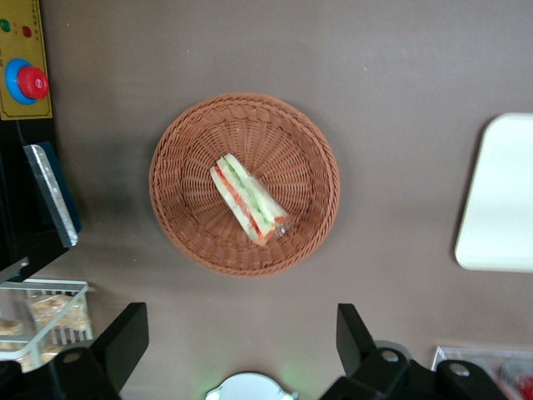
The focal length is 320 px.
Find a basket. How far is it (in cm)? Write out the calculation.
Position in the image: (179, 226)
Edges: (149, 185), (339, 185)
Span in the image = 339 - 149 = 190 px
Real span ≈ 29.0 cm
Depth = focal length · real span / span in the image = 320 · 29.0 / 190 = 48.8 cm
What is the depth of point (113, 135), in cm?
53.0
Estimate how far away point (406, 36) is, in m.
0.465
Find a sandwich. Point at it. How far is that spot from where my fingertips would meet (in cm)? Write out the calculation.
Where the fingertips would meet: at (244, 307), depth ≈ 16.3 cm
Sandwich: at (251, 202), depth ≈ 45.5 cm
Forward = object depth - fingertip depth = 45.5 - 16.3 = 29.2 cm
Right of the fingertips ≈ -1.3 cm
Down from the fingertips ≈ -5.4 cm
Straight-line distance = √(forward² + right² + down²) = √(29.2² + (-1.3)² + (-5.4)²) = 29.7 cm
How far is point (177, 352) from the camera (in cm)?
67.7
